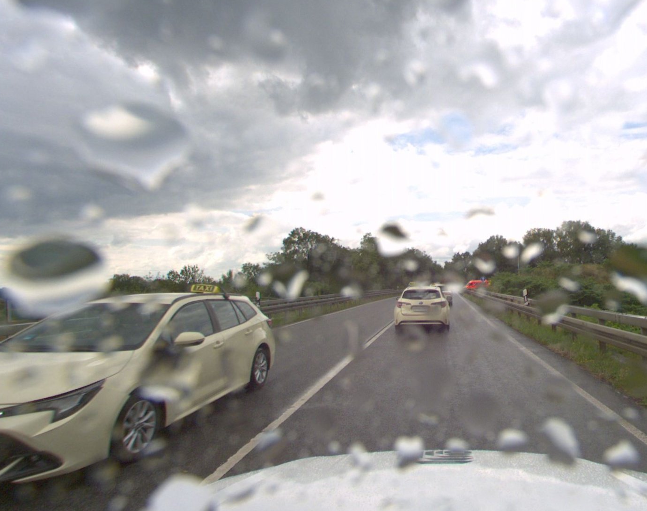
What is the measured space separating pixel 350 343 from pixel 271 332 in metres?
4.57

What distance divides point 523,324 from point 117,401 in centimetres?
1182

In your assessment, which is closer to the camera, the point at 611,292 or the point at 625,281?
the point at 611,292

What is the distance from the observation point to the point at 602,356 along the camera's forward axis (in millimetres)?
7805

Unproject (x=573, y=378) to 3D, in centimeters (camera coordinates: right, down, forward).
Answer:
(384, 189, 632)

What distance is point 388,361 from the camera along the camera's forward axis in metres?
8.73

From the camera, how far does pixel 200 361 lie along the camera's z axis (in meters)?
5.40

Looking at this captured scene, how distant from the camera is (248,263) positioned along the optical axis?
81.2m

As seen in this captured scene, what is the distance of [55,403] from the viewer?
4.87 metres

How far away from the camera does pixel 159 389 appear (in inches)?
190

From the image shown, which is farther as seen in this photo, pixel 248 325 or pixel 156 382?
pixel 248 325

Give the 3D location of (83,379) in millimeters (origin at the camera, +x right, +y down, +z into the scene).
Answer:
(-2139, 1148, 4767)

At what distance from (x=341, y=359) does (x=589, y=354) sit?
193 inches

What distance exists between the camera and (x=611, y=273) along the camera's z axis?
205 feet

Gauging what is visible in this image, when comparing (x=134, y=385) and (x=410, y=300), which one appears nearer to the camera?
(x=134, y=385)

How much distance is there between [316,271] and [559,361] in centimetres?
7268

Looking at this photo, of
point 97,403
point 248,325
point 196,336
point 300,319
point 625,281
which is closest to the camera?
point 97,403

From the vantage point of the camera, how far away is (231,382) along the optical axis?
20.3 feet

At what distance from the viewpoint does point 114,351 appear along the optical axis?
5.14 meters

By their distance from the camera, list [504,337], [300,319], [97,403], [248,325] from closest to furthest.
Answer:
[97,403] → [248,325] → [504,337] → [300,319]

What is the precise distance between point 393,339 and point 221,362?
704cm

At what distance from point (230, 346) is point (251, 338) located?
653 millimetres

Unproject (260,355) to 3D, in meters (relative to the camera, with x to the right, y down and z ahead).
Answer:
(-0.86, 1.46, 6.98)
